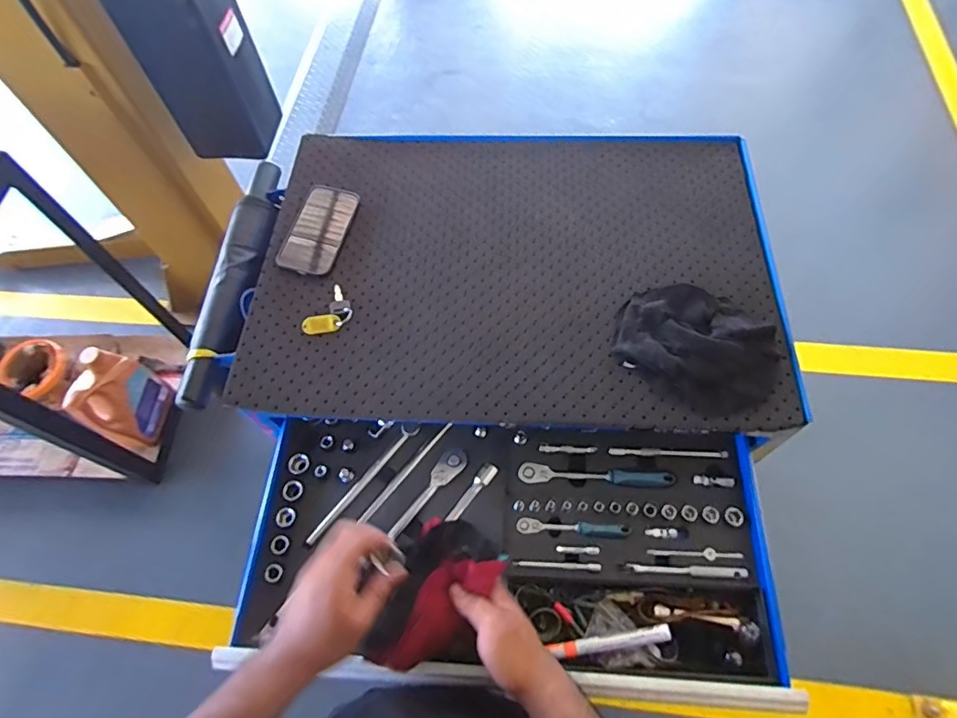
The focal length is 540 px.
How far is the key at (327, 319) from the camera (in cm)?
69.8
